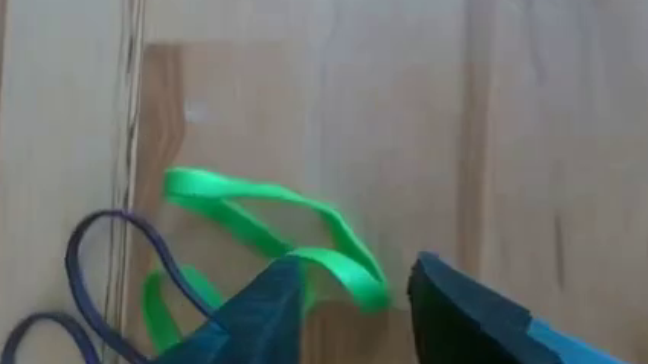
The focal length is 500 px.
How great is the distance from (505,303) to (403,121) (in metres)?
0.051

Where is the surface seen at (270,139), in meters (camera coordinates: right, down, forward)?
(-0.013, -0.010, 0.122)

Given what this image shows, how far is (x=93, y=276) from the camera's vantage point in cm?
13.0

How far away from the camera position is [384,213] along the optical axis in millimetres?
117

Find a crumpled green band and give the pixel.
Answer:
[275, 215]

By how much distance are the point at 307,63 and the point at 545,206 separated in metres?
0.064

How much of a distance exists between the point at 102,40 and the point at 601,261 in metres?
0.134

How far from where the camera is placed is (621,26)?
4.28 inches

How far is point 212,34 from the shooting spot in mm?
126

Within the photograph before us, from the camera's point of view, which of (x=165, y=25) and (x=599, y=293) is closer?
(x=599, y=293)

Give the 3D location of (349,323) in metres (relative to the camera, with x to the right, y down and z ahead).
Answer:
(0.006, 0.033, 0.117)

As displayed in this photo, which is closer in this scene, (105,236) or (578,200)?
(578,200)

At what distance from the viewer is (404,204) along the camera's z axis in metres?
0.116

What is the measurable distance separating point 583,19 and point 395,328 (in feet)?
0.266

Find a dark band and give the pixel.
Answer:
(73,274)

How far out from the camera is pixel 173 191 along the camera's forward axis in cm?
12.3

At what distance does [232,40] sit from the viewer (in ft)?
0.410

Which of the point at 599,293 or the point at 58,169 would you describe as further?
the point at 58,169

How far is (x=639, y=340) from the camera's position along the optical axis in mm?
106
